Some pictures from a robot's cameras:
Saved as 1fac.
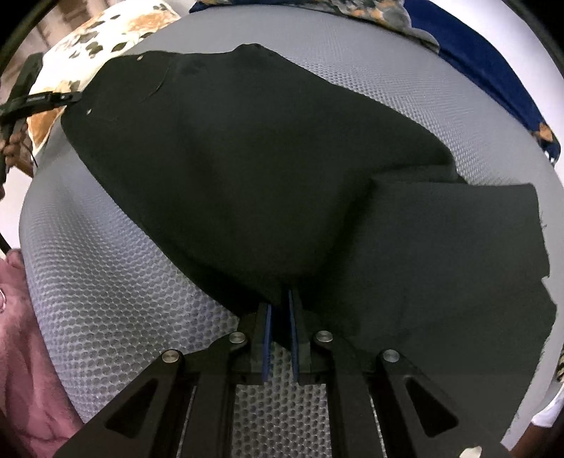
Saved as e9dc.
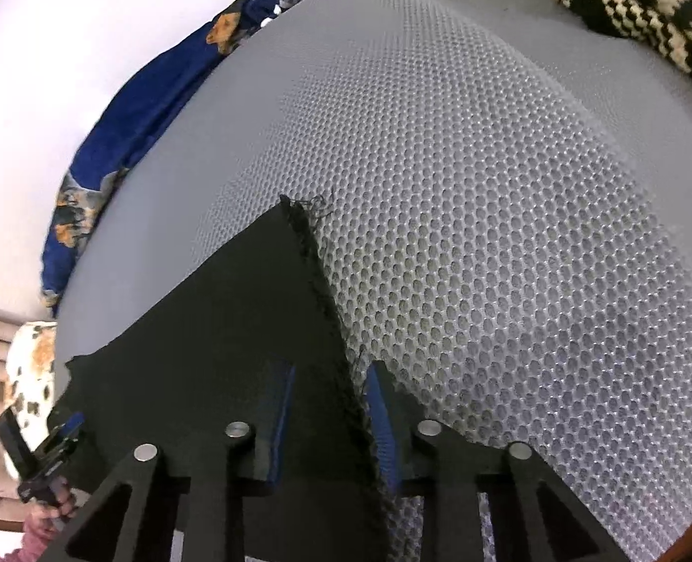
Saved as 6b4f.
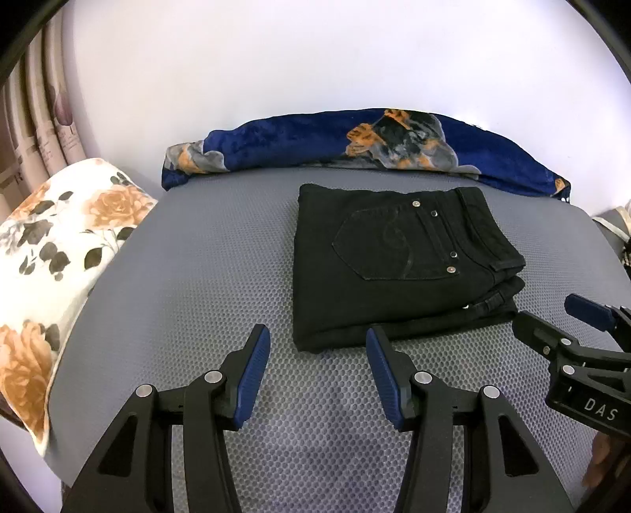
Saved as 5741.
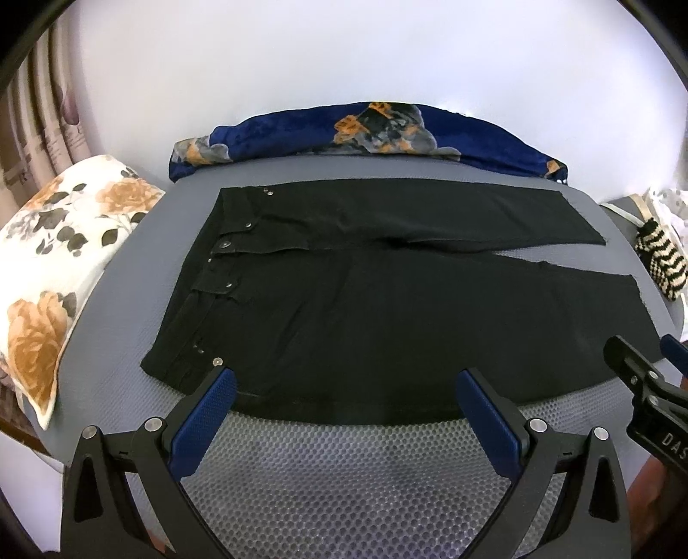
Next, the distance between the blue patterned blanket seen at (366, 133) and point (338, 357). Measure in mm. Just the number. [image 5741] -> 478
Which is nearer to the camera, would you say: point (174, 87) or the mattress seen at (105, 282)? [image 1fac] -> mattress seen at (105, 282)
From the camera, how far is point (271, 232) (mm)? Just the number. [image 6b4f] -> 334
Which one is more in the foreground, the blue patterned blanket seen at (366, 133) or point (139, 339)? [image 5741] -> point (139, 339)
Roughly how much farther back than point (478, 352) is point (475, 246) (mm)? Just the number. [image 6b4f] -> 50
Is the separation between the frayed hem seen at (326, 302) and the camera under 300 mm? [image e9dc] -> Yes
